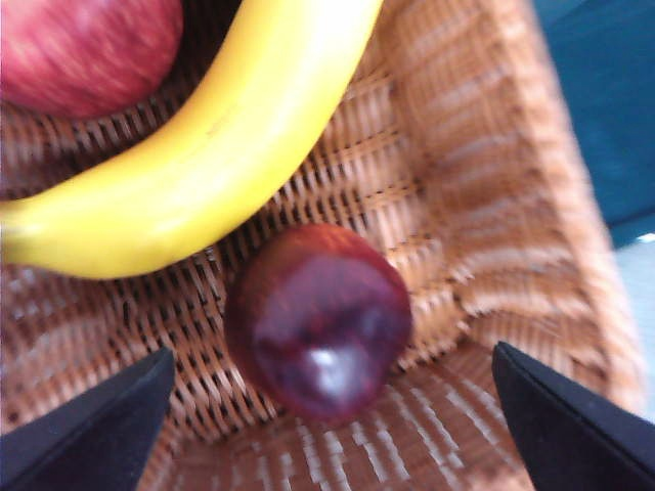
- Compute the norm of the vector from the spot at (210, 450) to the plum located at (320, 322).
- 96mm
- What distance separates the spot at (449, 354) from the camera?
- 193mm
- Which object lies further away from the lens, the spot at (158, 332) or the spot at (63, 85)?
- the spot at (158, 332)
- ok so the spot at (210, 450) and the plum located at (320, 322), which one is further away from the camera in this shot
- the spot at (210, 450)
- how far is it the spot at (137, 303) to the spot at (158, 332)
- 14mm
